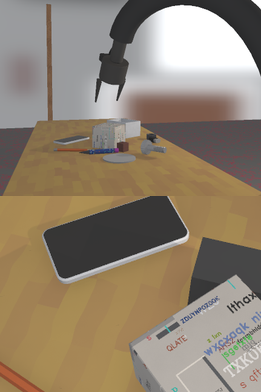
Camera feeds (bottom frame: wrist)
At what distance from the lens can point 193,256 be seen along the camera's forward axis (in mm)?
370

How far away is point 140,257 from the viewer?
371 millimetres

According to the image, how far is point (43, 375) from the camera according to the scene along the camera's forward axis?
1.045 ft

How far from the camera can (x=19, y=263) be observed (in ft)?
1.248

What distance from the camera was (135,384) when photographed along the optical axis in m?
0.308

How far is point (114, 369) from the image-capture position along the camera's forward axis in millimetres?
316

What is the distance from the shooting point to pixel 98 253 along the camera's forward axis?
0.370 m

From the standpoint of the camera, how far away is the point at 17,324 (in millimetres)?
346

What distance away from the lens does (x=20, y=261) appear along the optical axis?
1.251ft
